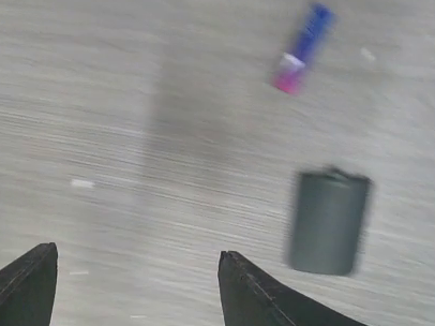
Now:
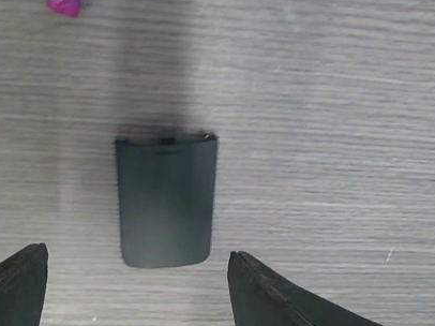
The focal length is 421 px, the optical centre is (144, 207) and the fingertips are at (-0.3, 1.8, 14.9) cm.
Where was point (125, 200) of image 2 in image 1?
[300, 218]
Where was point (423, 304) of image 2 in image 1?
out of view
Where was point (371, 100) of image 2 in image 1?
out of view
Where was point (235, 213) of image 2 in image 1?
[379, 243]
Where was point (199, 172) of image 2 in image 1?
[351, 203]
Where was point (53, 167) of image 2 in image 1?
[250, 187]
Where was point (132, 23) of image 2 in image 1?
[328, 103]
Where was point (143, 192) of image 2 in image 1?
[311, 213]
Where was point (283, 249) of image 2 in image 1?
[418, 280]
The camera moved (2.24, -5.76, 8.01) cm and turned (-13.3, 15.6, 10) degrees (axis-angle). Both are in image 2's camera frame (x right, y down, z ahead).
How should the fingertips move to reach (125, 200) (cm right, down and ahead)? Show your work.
In image 1: (300, 218)
Lens distortion: small
Without the rotation = (300, 218) rotated by (13.3, -15.6, -10) degrees = (172, 104)
Shift in y = 104 − 200 = -96 px
Pixels from centre = 104 − 207 = -103 px
Depth = (focal length × move down − pixels from centre × move ahead) / shift = (421 × (-5.76) − (-103) × 8.01) / (-96) = (-2424.96 − (-825.03)) / (-96) = -1599.93 / (-96) = 16.7 cm
Right of the camera = (x − centre x) × depth / focal length = (125 − 144) × 16.7 / 421 = -0.8 cm
Down from the camera = (y − centre y) × depth / focal length = (200 − 207) × 16.7 / 421 = -0.3 cm
From the fingertips = (right, down, depth) − fingertips = (-0.8, -0.3, 16.7) − (-0.3, 1.8, 14.9) = (-0.5, -2.1, 1.8) cm
Between the fingers? no
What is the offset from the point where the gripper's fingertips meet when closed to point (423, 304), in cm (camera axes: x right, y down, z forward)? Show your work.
In image 1: out of view, so can't triangulate
Depth by eye ≈ 21.4 cm
Right of the camera ≈ 14.4 cm
Down from the camera ≈ 5.0 cm
From the fingertips = (right, down, depth) − fingertips = (14.4, 5.0, 21.4) − (-0.3, 1.8, 14.9) = (14.7, 3.2, 6.5) cm
Between the fingers? no
